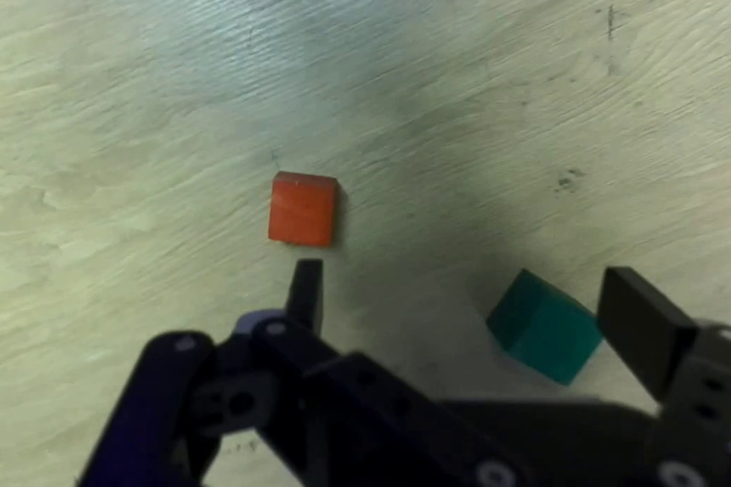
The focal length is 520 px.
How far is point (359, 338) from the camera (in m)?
0.382
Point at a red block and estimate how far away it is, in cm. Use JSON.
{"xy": [302, 209], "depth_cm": 32.3}
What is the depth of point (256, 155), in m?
0.345
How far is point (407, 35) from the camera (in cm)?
33.5
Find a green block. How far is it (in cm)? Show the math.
Position in the image: (546, 327)
Opposite edges: (501, 298), (587, 360)
Apparent size = √((587 - 501)² + (360 - 298)²) = 106 px
Actual size ≈ 6.8 cm
Depth = focal length · actual size / apparent size = 520 · 6.8 / 106 = 33.4 cm
